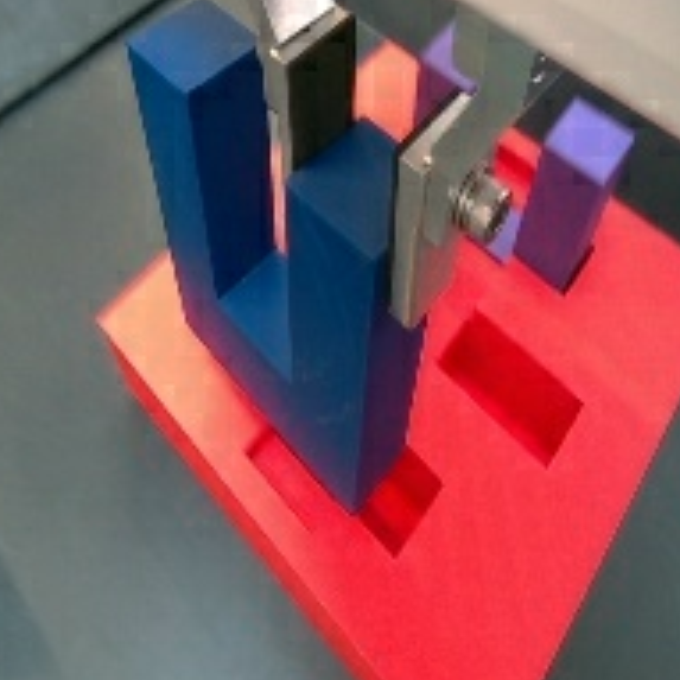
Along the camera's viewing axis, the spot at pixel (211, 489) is 11.0 in out.
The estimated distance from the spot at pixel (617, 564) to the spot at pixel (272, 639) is 6.9 in.
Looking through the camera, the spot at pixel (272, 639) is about 10.3 in away.
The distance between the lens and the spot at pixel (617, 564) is 10.9 in.
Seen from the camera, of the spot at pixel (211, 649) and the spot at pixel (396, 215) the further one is the spot at pixel (211, 649).
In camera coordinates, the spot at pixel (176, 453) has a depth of 11.9 in.
